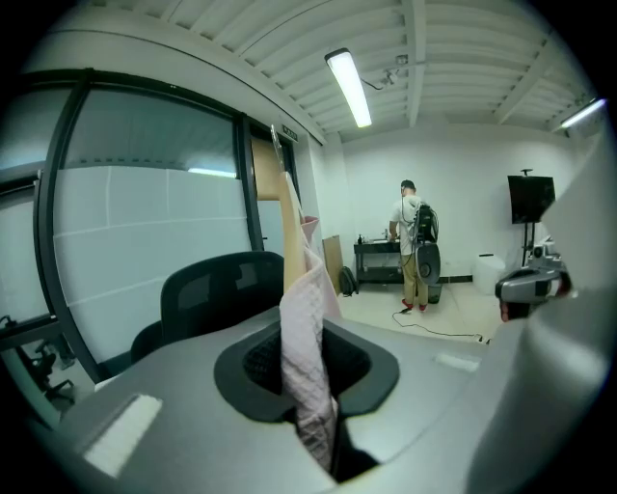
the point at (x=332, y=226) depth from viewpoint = 2.37 m.
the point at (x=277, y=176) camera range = 1.84 m.
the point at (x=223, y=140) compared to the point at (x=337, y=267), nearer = The point at (x=223, y=140).
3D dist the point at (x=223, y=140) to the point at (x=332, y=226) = 1.92 m.
